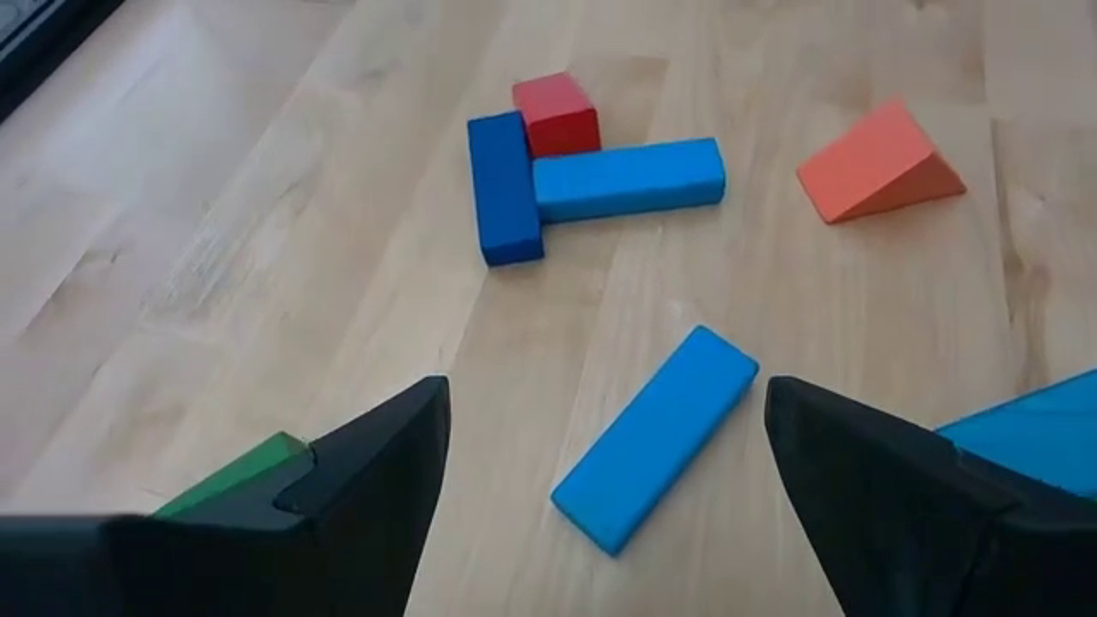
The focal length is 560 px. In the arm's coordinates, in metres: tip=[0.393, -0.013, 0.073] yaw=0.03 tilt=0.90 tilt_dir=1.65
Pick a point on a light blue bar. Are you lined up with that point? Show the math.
Light blue bar: at (657, 439)
Where the gripper would land if lowered vertically: (600, 492)
Error right in the image ≈ 0.017 m
Error up in the image ≈ 0.015 m
Image right, in the arm's axes = (cos(yaw), sin(yaw)) = (cos(0.03), sin(0.03)) = (1.000, 0.030)
Image up, in the arm's axes = (-sin(yaw), cos(yaw)) = (-0.030, 1.000)
Move = error right × image right + error up × image up = 0.017 × (1.000, 0.030) + 0.015 × (-0.030, 1.000) = (0.017, 0.016) m
Target = tip + move = (0.393, -0.013) + (0.017, 0.016) = (0.410, 0.003) m
Length of the move = √(0.017² + 0.016²) = 0.023 m
Lined up (within 0.02 m)? 0.023 ≥ 0.02, so no
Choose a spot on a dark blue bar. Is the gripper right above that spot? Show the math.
Dark blue bar: at (503, 189)
Where the gripper would land if lowered vertically: (600, 492)
Error right in the image ≈ -0.034 m
Error up in the image ≈ 0.120 m
Image right, in the arm's axes = (cos(yaw), sin(yaw)) = (cos(0.03), sin(0.03)) = (1.000, 0.030)
Image up, in the arm's axes = (-sin(yaw), cos(yaw)) = (-0.030, 1.000)
Move = error right × image right + error up × image up = -0.034 × (1.000, 0.030) + 0.120 × (-0.030, 1.000) = (-0.038, 0.119) m
Target = tip + move = (0.393, -0.013) + (-0.038, 0.119) = (0.355, 0.106) m
Length of the move = √((-0.038)² + 0.119²) = 0.125 m
Lined up (within 0.02 m)? 0.125 ≥ 0.02, so no
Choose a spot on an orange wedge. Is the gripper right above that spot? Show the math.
Orange wedge: at (878, 161)
Where the gripper would land if lowered vertically: (600, 492)
Error right in the image ≈ 0.110 m
Error up in the image ≈ 0.116 m
Image right, in the arm's axes = (cos(yaw), sin(yaw)) = (cos(0.03), sin(0.03)) = (1.000, 0.030)
Image up, in the arm's axes = (-sin(yaw), cos(yaw)) = (-0.030, 1.000)
Move = error right × image right + error up × image up = 0.110 × (1.000, 0.030) + 0.116 × (-0.030, 1.000) = (0.107, 0.119) m
Target = tip + move = (0.393, -0.013) + (0.107, 0.119) = (0.500, 0.106) m
Length of the move = √(0.107² + 0.119²) = 0.160 m
Lined up (within 0.02 m)? 0.160 ≥ 0.02, so no
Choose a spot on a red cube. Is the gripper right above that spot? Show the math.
Red cube: at (557, 113)
Where the gripper would land if lowered vertically: (600, 492)
Error right in the image ≈ -0.012 m
Error up in the image ≈ 0.148 m
Image right, in the arm's axes = (cos(yaw), sin(yaw)) = (cos(0.03), sin(0.03)) = (1.000, 0.030)
Image up, in the arm's axes = (-sin(yaw), cos(yaw)) = (-0.030, 1.000)
Move = error right × image right + error up × image up = -0.012 × (1.000, 0.030) + 0.148 × (-0.030, 1.000) = (-0.016, 0.148) m
Target = tip + move = (0.393, -0.013) + (-0.016, 0.148) = (0.377, 0.135) m
Length of the move = √((-0.016)² + 0.148²) = 0.149 m
Lined up (within 0.02 m)? 0.149 ≥ 0.02, so no
